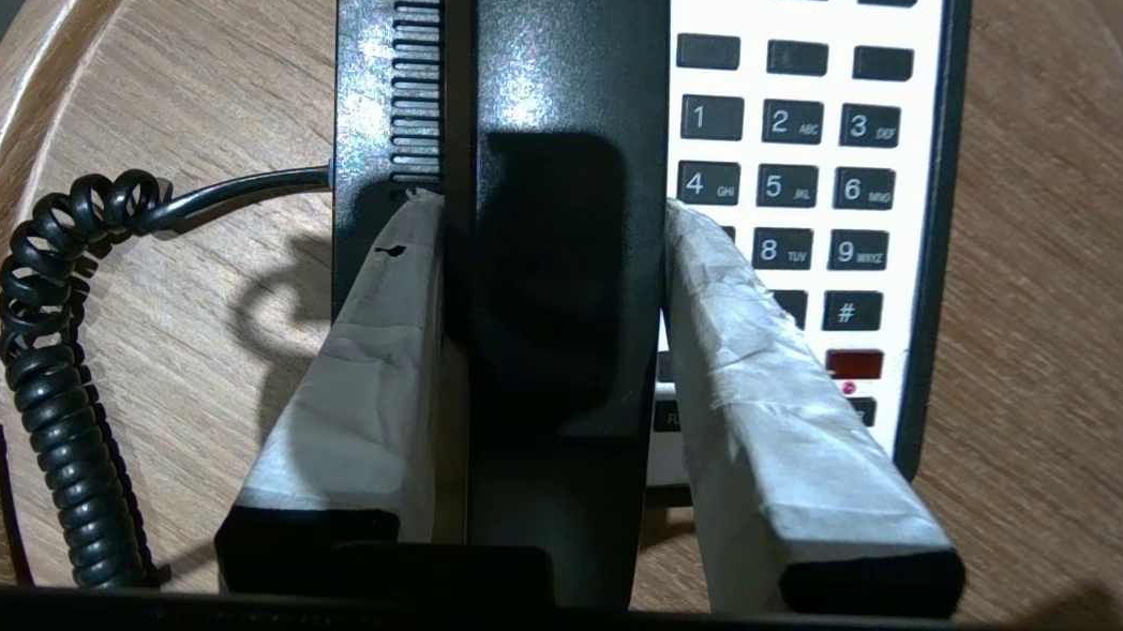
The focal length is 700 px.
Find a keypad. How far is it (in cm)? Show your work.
Position in the image: (791, 123)
Opposite edges: (763, 120), (822, 123)
Size in the image = sqrt((822 - 763)^2 + (123 - 120)^2) = 59 px
True size ≈ 1.4 cm
Distance = focal length * true size / size in the image = 700 * 1.4 / 59 = 16.6 cm
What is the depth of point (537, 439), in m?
0.098
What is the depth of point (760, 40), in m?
0.160
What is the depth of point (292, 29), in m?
0.196
